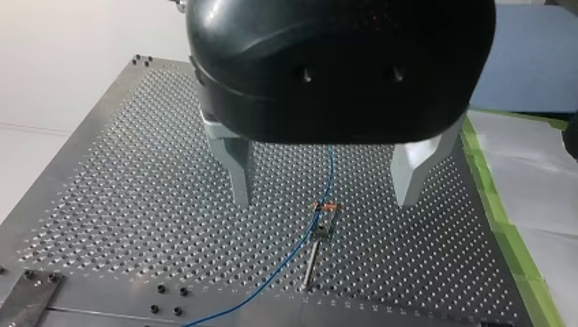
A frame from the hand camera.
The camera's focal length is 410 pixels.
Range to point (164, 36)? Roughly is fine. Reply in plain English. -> Point (164, 36) appears at a camera distance of 147 centimetres.
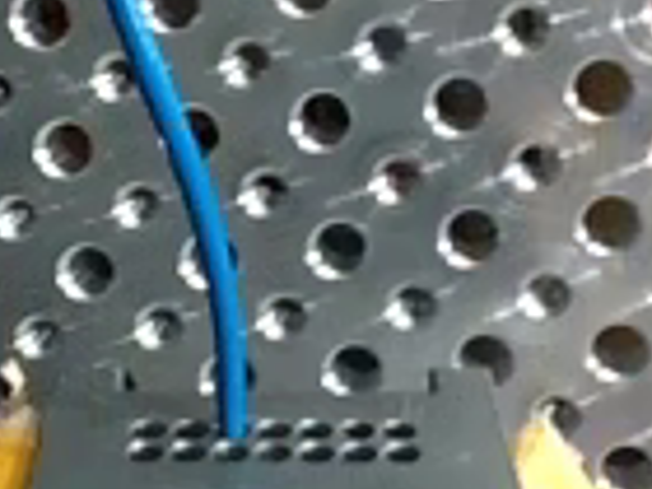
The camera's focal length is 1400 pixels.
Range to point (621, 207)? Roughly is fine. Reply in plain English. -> Point (621, 207) appears at a camera distance of 21 centimetres.
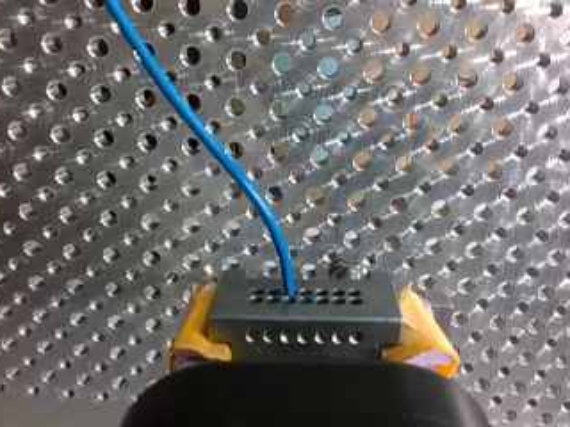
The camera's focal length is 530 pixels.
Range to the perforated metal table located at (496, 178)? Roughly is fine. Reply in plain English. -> The perforated metal table located at (496, 178) appears at a camera distance of 25 centimetres.
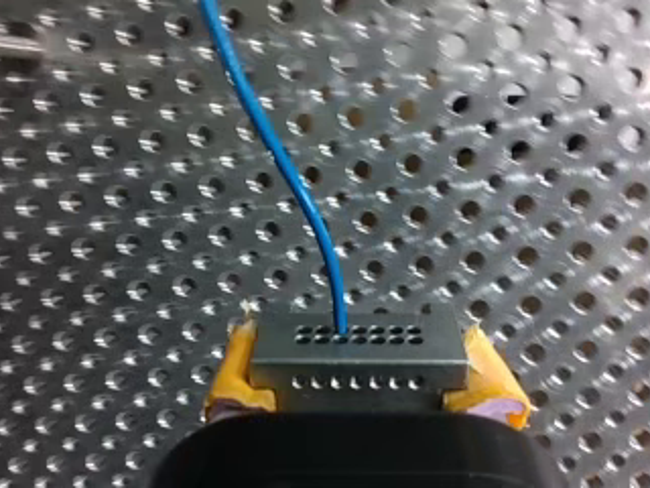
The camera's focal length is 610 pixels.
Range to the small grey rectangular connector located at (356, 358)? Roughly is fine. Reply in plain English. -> The small grey rectangular connector located at (356, 358) appears at a camera distance of 12 centimetres.
